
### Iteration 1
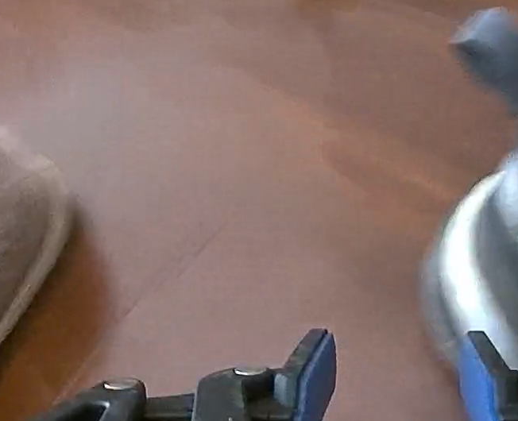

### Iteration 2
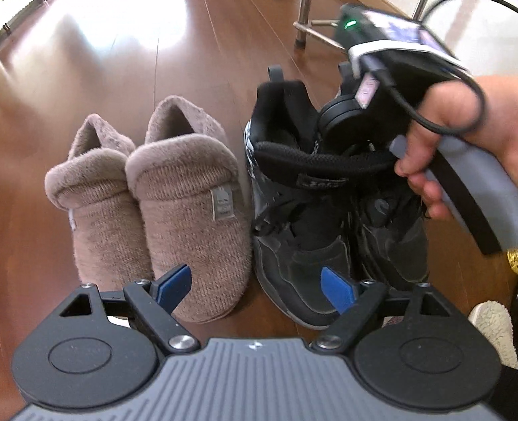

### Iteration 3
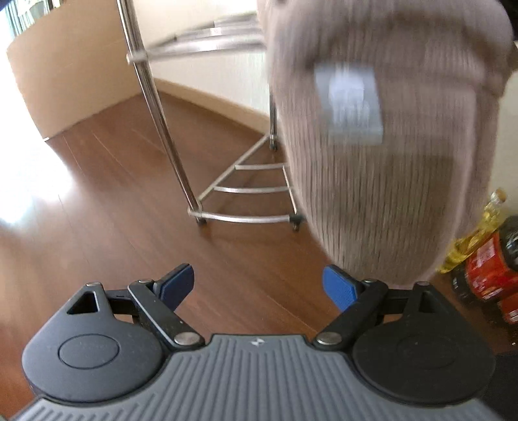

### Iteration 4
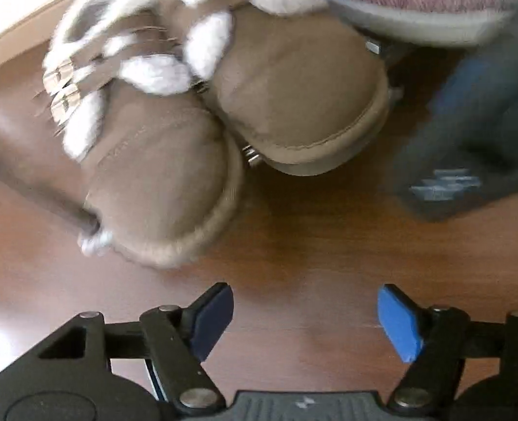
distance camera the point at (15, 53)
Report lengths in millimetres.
856mm.
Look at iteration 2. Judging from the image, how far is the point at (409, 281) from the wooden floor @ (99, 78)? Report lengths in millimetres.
721mm.
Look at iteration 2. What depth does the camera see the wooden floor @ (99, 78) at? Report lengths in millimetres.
447mm.
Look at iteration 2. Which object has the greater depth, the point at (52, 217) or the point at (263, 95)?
The point at (52, 217).
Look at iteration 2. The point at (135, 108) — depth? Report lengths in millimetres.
407mm.
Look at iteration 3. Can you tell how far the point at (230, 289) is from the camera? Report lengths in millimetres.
588mm.
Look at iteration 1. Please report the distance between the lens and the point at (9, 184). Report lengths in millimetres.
275mm.
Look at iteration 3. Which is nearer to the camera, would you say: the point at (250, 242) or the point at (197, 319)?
The point at (197, 319).
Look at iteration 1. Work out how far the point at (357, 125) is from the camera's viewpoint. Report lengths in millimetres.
279mm.
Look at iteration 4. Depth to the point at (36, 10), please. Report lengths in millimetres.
671mm.
